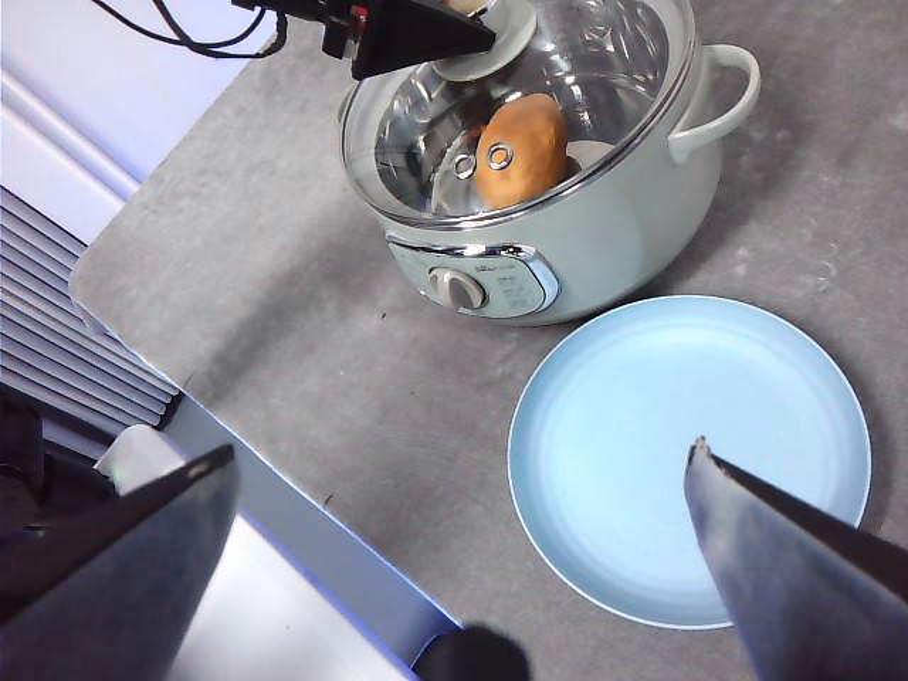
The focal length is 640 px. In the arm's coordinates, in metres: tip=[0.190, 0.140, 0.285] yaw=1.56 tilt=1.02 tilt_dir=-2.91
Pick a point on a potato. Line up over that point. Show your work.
Potato: pixel (521, 146)
Where the gripper would land: (643, 661)
Error right in the picture ≈ -0.019 m
Error up in the picture ≈ 0.293 m
Picture right, in the arm's axes = (cos(yaw), sin(yaw)) = (cos(1.56), sin(1.56)) = (0.011, 1.000)
Picture up, in the arm's axes = (-sin(yaw), cos(yaw)) = (-1.000, 0.011)
Move = error right · picture right + error up · picture up = -0.019 · (0.011, 1.000) + 0.293 · (-1.000, 0.011) = (-0.293, -0.016) m
Goal = tip + move = (0.190, 0.140) + (-0.293, -0.016) = (-0.103, 0.124) m
Length of the move = √((-0.293)² + (-0.016)²) = 0.293 m
Lined up already (within 0.02 m)? 0.293 ≥ 0.02, so no
